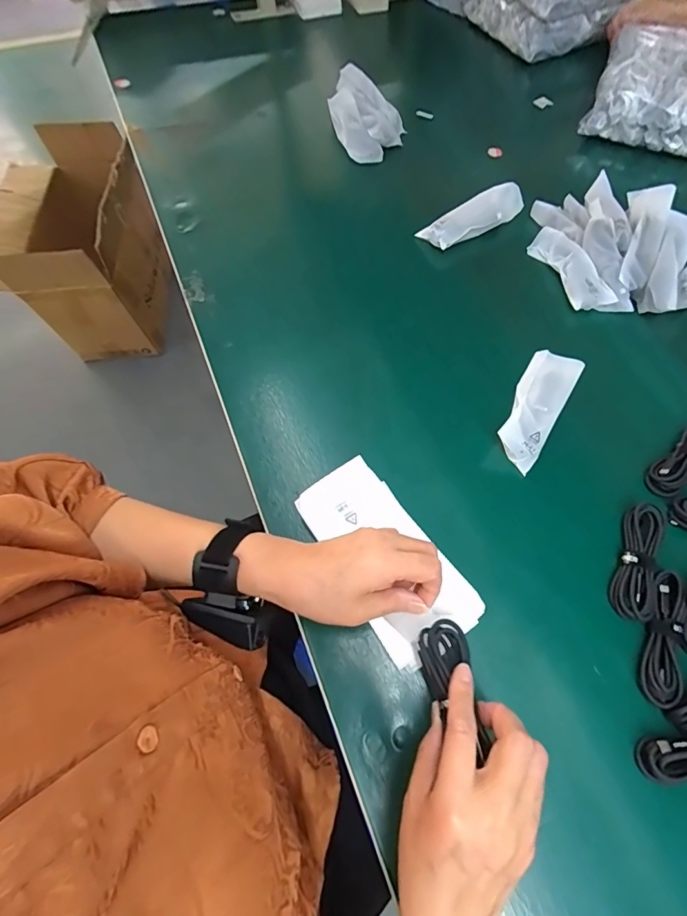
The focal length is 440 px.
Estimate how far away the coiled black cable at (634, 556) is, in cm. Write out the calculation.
Opposite edges: (642, 503), (629, 619)
Actual span ≈ 11.2 cm
Span in pixels = √((642 - 629)² + (619 - 503)²) = 117 px
Distance = focal length × actual span / span in pixels = 440 × 11.2 / 117 = 42.1 cm
